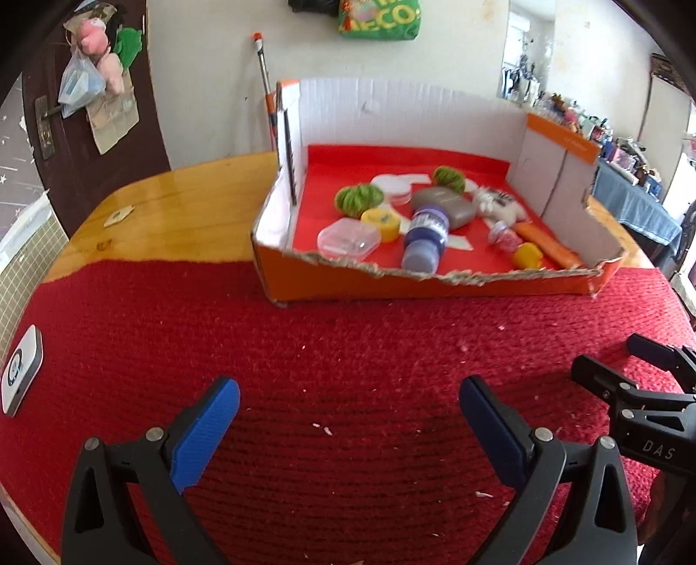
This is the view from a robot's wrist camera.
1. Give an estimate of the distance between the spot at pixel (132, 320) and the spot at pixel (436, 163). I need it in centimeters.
Measured in 3D, the distance from the spot at pixel (132, 320) to the spot at pixel (436, 163) is 34.0cm.
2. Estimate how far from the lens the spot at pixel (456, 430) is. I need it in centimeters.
Looking through the camera, the spot at pixel (456, 430) is about 10.8cm away.
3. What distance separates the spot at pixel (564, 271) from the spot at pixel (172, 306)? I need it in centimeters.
The spot at pixel (564, 271) and the spot at pixel (172, 306) are 23.8cm apart.
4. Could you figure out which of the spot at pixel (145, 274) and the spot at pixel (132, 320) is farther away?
Of the two, the spot at pixel (145, 274) and the spot at pixel (132, 320), the farther is the spot at pixel (145, 274).
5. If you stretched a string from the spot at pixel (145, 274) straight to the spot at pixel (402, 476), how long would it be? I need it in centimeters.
The actual distance between the spot at pixel (145, 274) and the spot at pixel (402, 476) is close to 22.4cm.
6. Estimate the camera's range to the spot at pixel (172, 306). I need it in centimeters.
The range from the camera to the spot at pixel (172, 306) is 15.1cm.
